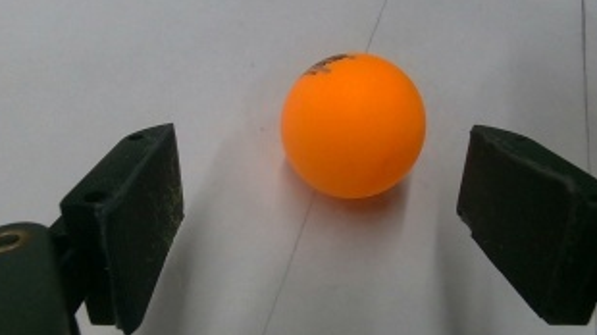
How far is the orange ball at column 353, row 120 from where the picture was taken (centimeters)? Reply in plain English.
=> The camera sees the orange ball at column 353, row 120 at a depth of 10.1 centimeters.
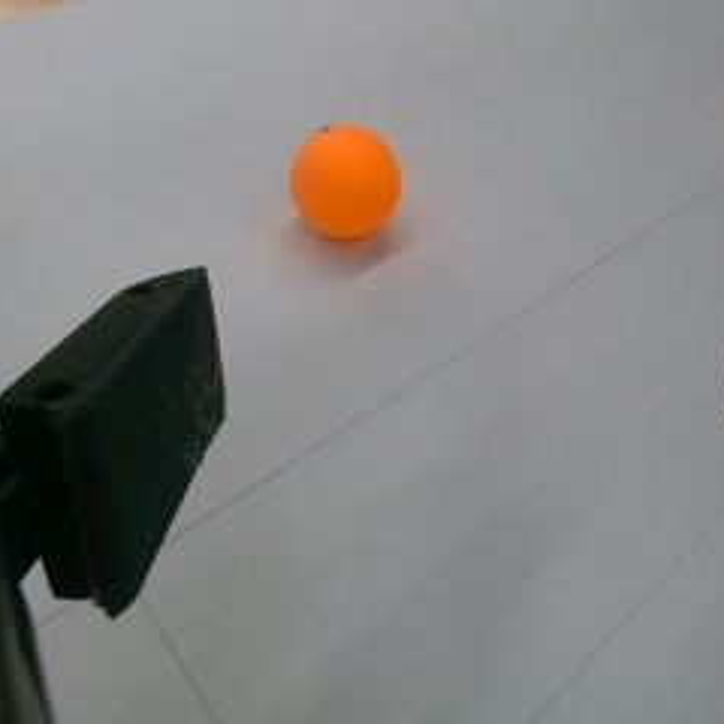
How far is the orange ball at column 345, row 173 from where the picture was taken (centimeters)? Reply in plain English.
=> The camera sees the orange ball at column 345, row 173 at a depth of 22.2 centimeters.
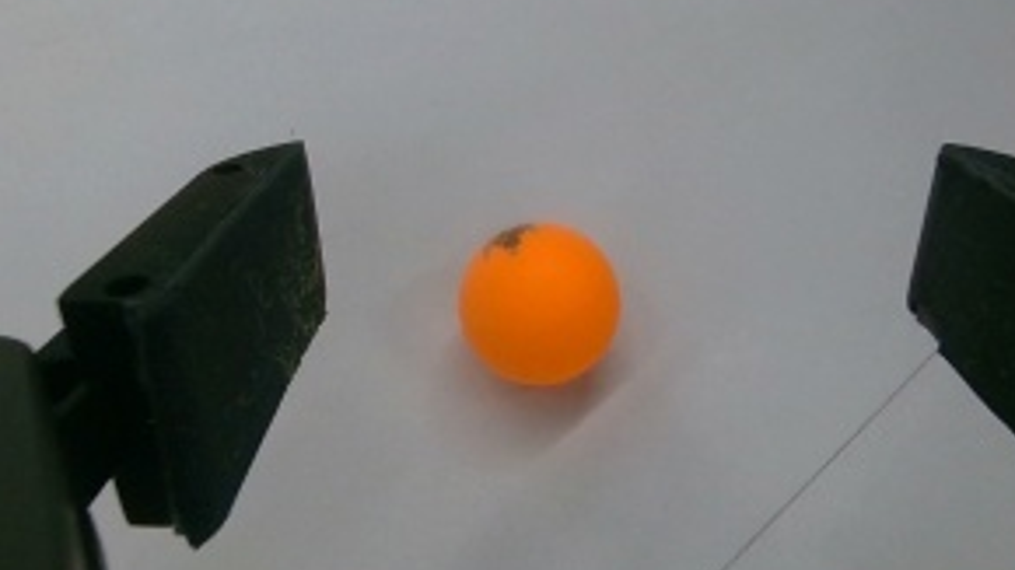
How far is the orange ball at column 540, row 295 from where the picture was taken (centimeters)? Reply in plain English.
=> The camera sees the orange ball at column 540, row 295 at a depth of 17.2 centimeters.
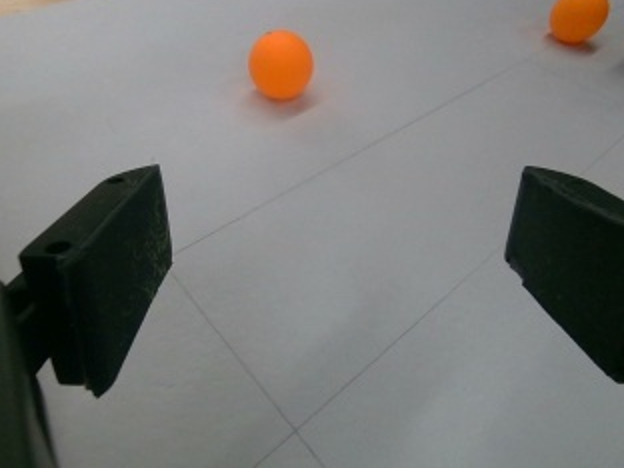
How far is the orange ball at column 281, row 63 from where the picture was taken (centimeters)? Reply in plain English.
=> The camera sees the orange ball at column 281, row 63 at a depth of 25.2 centimeters.
